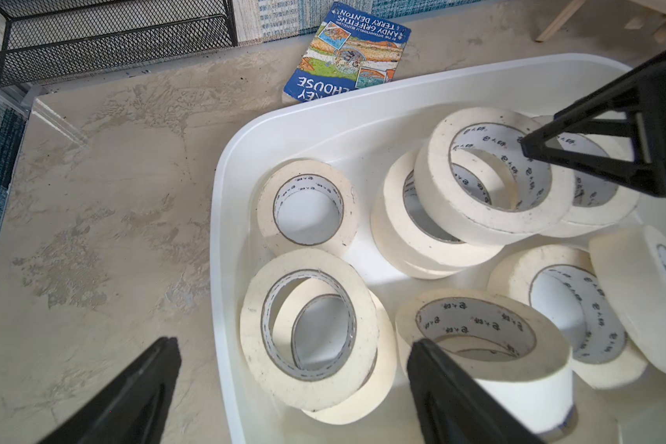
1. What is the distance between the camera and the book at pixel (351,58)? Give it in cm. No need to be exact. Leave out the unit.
38
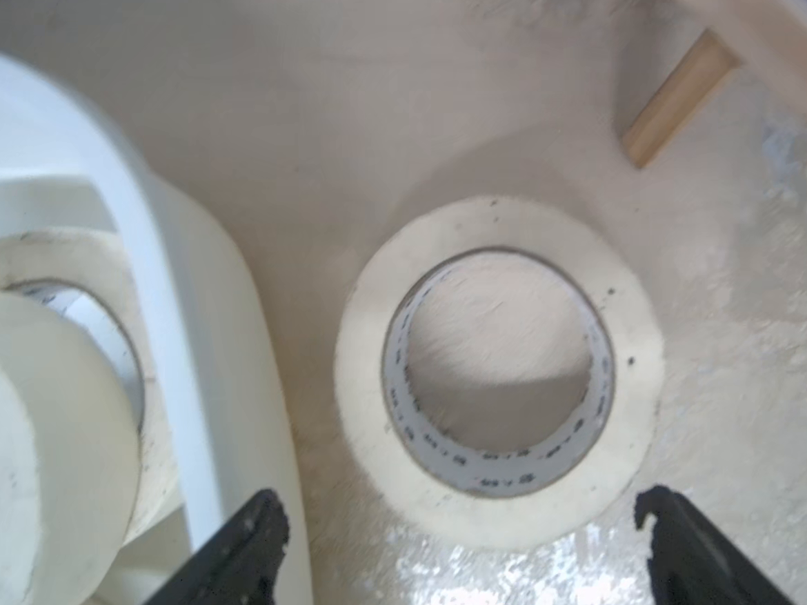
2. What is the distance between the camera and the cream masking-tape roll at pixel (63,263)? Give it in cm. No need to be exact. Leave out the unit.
17
